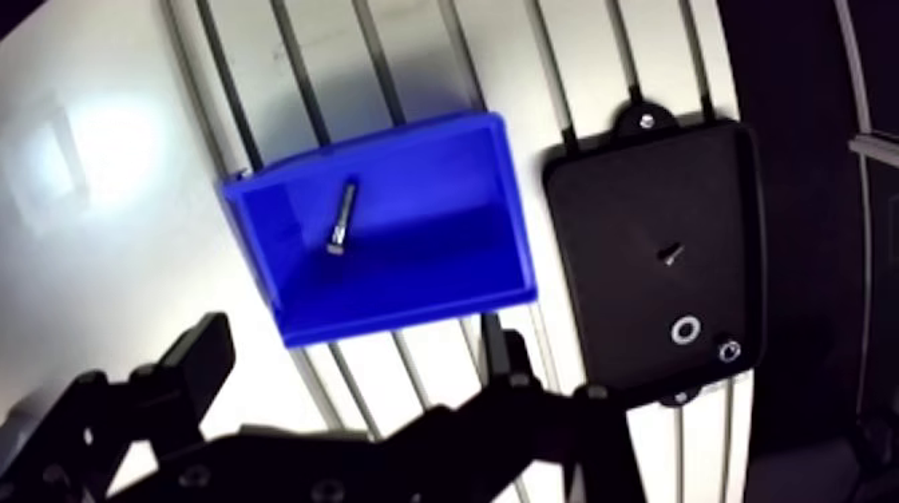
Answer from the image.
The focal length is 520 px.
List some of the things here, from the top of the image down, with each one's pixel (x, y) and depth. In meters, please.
black tray: [660, 229]; 0.326 m
blue plastic bin: [438, 230]; 0.333 m
silver metal bolt: [335, 246]; 0.326 m
silver metal bolt: [669, 256]; 0.327 m
silver metal bolt: [686, 329]; 0.355 m
small metal screw: [728, 352]; 0.358 m
small metal screw: [194, 476]; 0.080 m

